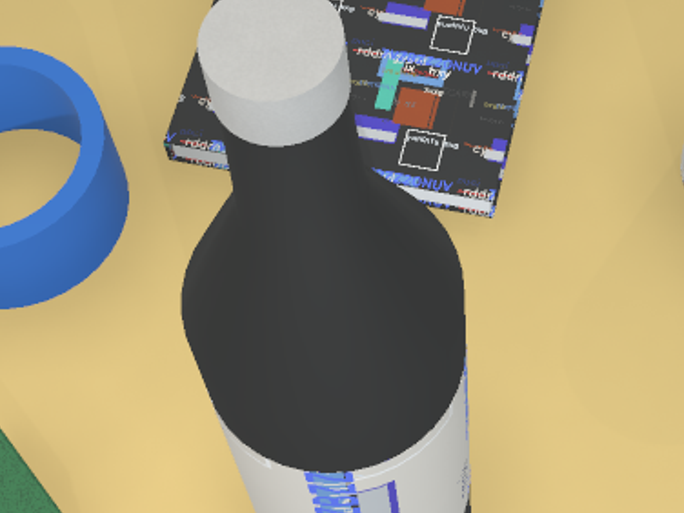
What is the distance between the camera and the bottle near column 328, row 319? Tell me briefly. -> The bottle near column 328, row 319 sits about 38.7cm away.
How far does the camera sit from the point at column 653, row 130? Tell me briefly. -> 65.9cm.
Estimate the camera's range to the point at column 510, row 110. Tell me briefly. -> It's roughly 65.2cm from the lens.
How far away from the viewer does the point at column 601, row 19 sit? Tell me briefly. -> That's 68.8cm.
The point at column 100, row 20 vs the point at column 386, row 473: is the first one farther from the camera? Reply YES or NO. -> YES.
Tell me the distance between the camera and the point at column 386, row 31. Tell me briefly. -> Estimated at 67.5cm.
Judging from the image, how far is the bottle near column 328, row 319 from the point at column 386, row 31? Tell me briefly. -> Looks like 30.9cm.
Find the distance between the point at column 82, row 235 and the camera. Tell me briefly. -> The depth is 62.5cm.
